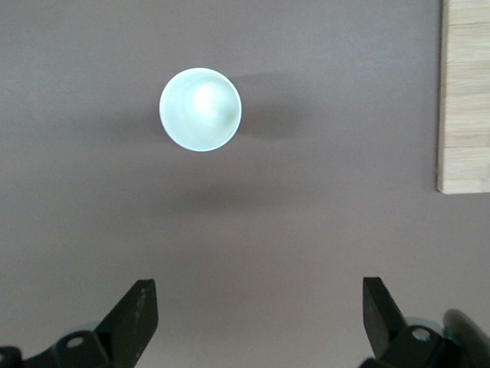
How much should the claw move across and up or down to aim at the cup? Left 7.9 cm; up 8.9 cm.
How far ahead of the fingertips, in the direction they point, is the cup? 24.4 cm.
